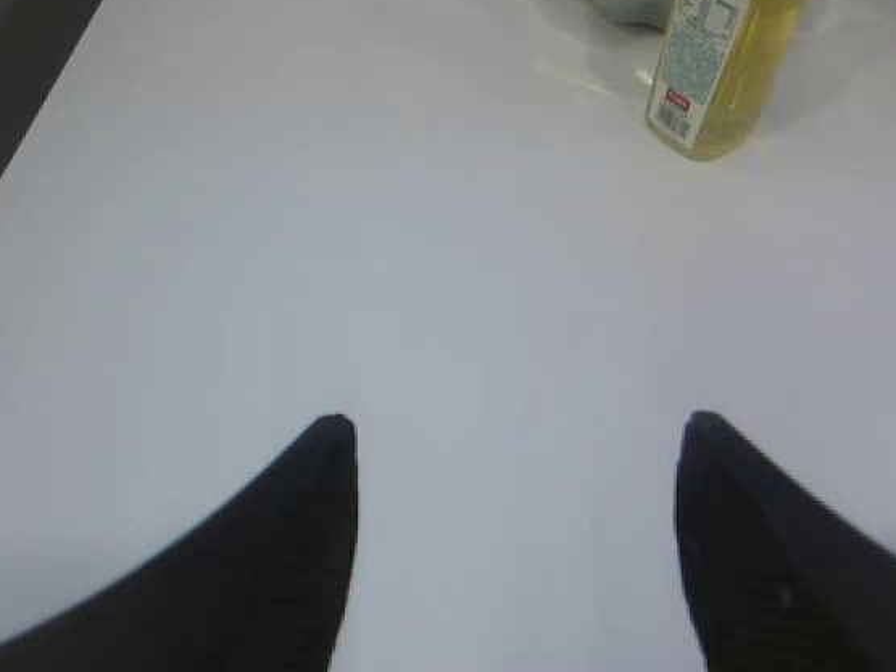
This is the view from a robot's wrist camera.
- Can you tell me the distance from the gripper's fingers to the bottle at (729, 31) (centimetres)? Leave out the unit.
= 33.9
